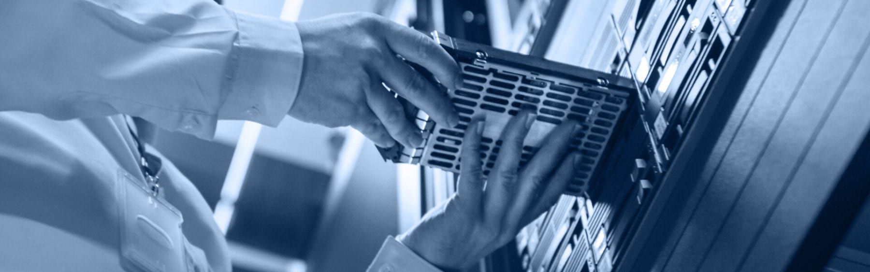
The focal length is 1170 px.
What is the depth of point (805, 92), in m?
0.96
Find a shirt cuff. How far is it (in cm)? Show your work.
Location: (263, 69)
Edges: (255, 121), (271, 18)
Apparent span = sqrt((271 - 255)^2 + (121 - 18)^2) = 104 px
True span: about 10.5 cm
Distance from the camera = focal length * true span / apparent span = 1170 * 10.5 / 104 = 118.1 cm
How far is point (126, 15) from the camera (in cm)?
111.2
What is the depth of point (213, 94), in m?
1.16
